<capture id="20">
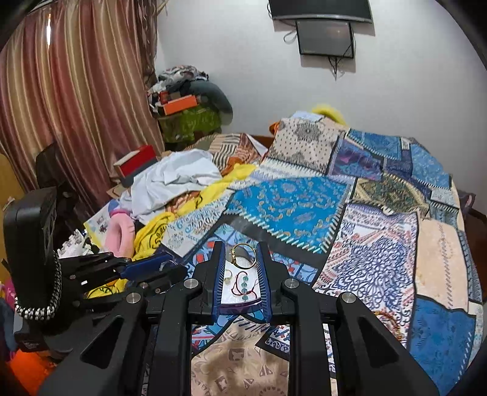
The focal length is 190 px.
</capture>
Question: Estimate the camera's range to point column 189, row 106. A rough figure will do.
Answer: Around 137 centimeters.

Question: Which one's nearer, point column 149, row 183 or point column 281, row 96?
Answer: Point column 149, row 183 is closest.

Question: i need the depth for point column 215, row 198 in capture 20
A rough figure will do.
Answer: It's roughly 52 centimeters from the lens.

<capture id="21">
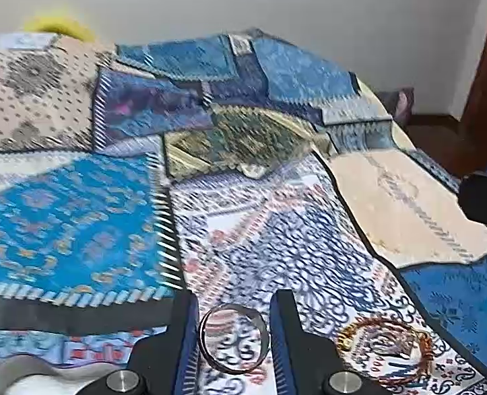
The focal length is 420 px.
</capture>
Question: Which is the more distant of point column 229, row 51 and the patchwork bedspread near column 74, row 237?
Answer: Point column 229, row 51 is more distant.

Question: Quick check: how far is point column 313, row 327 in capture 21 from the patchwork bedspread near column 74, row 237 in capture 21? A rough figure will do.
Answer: roughly 22 centimeters

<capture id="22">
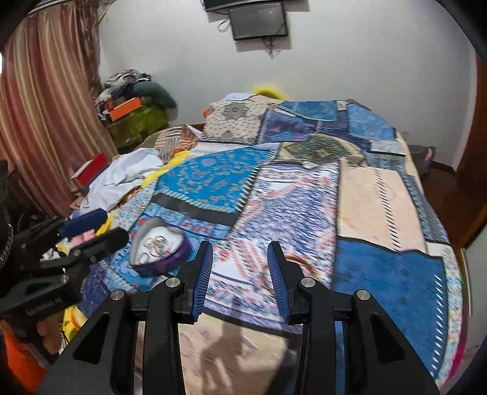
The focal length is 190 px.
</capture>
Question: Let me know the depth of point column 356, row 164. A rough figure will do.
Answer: About 37 centimeters from the camera.

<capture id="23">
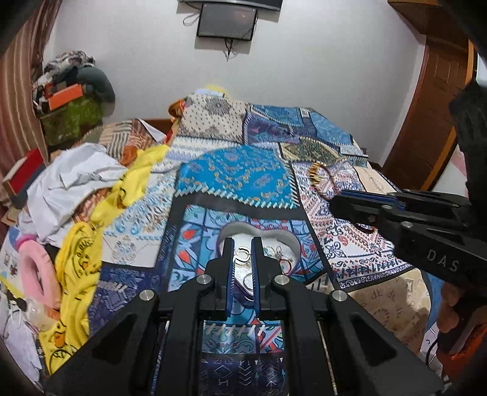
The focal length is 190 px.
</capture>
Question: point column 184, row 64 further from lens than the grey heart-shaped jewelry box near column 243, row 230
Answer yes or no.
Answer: yes

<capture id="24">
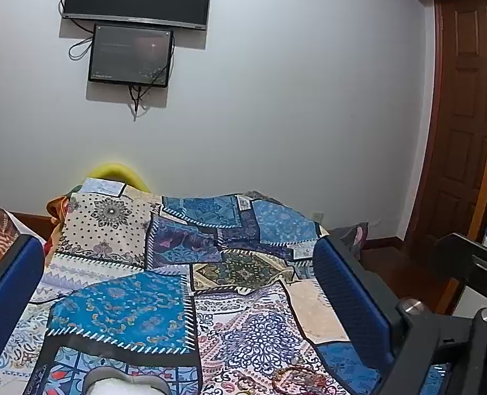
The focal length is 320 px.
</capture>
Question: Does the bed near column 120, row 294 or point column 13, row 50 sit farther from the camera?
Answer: That's point column 13, row 50.

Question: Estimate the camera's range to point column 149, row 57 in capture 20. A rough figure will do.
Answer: That's 142 centimeters.

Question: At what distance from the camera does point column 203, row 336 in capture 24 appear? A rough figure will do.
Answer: Somewhere near 47 centimeters.

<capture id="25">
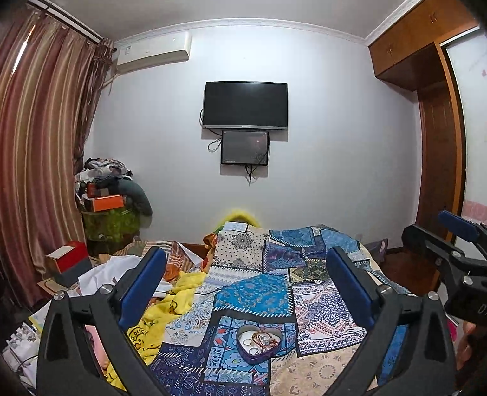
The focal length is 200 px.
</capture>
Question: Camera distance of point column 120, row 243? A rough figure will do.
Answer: I'd estimate 135 centimeters.

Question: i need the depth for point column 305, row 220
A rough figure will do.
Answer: 176 centimeters, roughly.

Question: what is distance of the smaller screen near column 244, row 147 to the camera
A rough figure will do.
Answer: I'd say 159 centimeters.

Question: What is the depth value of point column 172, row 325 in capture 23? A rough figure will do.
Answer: Its depth is about 5 centimeters.

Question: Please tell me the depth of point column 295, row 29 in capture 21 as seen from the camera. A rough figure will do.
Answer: Maybe 162 centimeters.

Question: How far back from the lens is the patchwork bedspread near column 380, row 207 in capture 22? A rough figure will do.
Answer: The camera is 25 centimeters from the patchwork bedspread near column 380, row 207 in capture 22.

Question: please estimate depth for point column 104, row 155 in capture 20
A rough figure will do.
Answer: The camera is 135 centimeters from point column 104, row 155 in capture 20.

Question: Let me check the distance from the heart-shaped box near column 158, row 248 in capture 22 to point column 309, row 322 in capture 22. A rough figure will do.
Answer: I'd say 26 centimeters.

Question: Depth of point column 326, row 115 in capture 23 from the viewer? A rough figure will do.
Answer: About 151 centimeters from the camera.

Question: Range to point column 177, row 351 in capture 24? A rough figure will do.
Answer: 42 centimeters from the camera.

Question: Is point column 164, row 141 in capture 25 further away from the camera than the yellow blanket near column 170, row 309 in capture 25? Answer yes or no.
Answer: yes

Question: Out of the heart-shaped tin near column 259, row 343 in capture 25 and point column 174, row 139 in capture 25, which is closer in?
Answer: The heart-shaped tin near column 259, row 343 in capture 25 is closest.

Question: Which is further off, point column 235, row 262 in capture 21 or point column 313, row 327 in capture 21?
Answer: Point column 235, row 262 in capture 21, I'd say.

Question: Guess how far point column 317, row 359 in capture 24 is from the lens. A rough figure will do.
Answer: Looks like 39 centimeters.

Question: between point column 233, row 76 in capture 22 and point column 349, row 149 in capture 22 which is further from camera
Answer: Point column 233, row 76 in capture 22 is farther.

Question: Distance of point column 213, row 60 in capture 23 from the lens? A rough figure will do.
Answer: The camera is 112 centimeters from point column 213, row 60 in capture 23.

